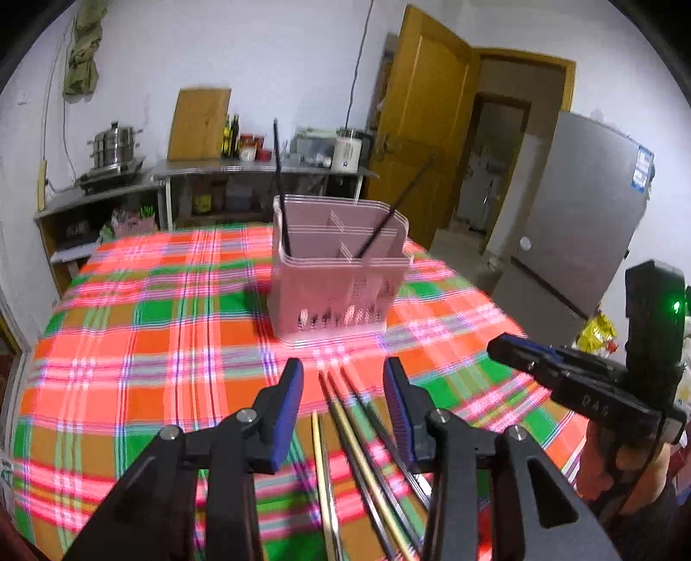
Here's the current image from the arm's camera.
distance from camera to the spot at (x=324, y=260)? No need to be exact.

0.3 metres

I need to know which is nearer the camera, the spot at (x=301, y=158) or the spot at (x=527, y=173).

the spot at (x=301, y=158)

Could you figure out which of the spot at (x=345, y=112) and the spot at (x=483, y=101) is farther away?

the spot at (x=483, y=101)

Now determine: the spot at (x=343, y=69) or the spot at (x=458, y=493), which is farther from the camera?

the spot at (x=343, y=69)

